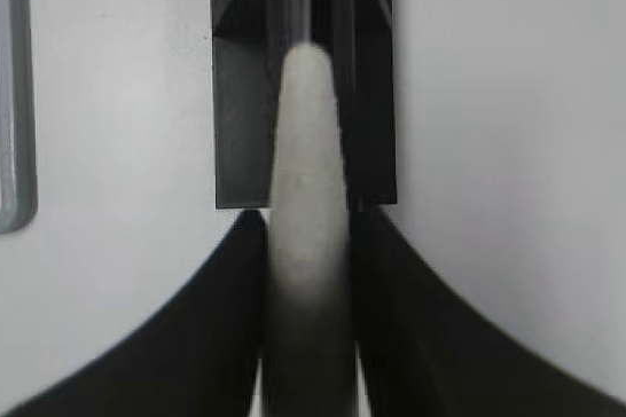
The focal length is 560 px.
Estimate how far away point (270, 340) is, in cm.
9.5
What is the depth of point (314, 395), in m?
0.089
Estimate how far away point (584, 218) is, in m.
0.258
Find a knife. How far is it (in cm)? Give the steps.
Position in the image: (306, 170)
Edge pixels: (266, 237), (350, 237)
Size in pixels = 350 - 266 = 84 px
Physical size ≈ 1.6 cm
Distance = focal length · physical size / size in pixels = 560 · 1.6 / 84 = 10.7 cm
